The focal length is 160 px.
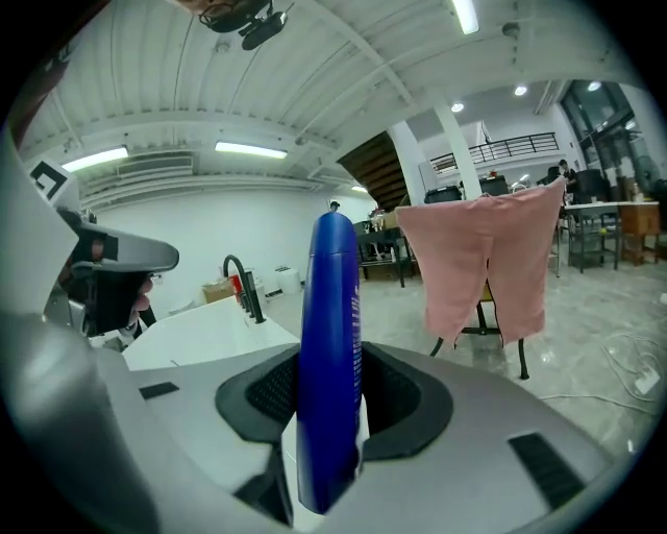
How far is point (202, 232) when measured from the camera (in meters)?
2.563

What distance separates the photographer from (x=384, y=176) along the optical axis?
11.945ft

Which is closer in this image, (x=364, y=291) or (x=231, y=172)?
(x=364, y=291)

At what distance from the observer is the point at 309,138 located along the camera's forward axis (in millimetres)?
2367

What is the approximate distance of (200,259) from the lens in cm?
252.5

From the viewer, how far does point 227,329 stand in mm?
935

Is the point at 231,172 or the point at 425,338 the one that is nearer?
the point at 425,338

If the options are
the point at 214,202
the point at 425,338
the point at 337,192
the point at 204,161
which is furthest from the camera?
the point at 337,192

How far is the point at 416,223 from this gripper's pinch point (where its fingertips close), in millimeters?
540

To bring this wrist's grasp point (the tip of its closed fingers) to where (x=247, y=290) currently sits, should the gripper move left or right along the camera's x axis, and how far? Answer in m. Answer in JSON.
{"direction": "left", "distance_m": 0.302}

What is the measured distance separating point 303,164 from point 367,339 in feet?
12.680

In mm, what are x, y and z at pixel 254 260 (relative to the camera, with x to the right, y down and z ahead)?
(-1789, -76, 3310)

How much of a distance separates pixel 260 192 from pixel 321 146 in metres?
1.846

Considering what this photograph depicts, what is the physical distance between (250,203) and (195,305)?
8.079 feet

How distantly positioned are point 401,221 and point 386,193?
415.3 cm

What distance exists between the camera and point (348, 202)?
5681 millimetres

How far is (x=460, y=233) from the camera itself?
1.334ft

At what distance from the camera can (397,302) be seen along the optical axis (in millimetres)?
1714

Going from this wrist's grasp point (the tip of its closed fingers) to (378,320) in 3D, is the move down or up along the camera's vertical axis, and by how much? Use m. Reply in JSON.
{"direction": "down", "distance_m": 0.505}

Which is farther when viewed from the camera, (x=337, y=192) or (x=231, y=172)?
(x=337, y=192)

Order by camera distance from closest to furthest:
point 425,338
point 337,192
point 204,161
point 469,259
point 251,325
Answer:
point 469,259, point 251,325, point 425,338, point 204,161, point 337,192

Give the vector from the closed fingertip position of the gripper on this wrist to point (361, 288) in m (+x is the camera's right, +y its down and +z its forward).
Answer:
(0.455, 0.366, 2.514)

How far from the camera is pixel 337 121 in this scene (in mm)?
2215

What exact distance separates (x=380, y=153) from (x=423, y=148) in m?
5.472

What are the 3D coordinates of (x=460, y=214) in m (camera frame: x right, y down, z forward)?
(0.367, -0.144, 0.378)

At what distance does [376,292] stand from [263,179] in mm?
3222

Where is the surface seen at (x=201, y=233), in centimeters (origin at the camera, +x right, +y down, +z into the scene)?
(-263.6, -60.5, 255.2)
